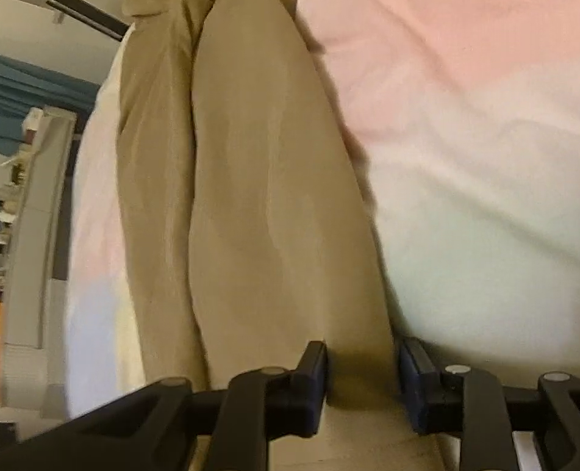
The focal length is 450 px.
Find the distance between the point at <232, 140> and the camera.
256 millimeters, roughly.
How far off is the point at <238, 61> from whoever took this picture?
Depth: 272 millimeters.
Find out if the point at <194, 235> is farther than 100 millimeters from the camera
Yes.
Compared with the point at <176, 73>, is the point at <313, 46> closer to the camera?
Yes.
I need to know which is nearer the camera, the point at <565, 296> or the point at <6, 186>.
The closer one is the point at <565, 296>.
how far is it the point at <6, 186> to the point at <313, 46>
About 1868 millimeters, straight-line.
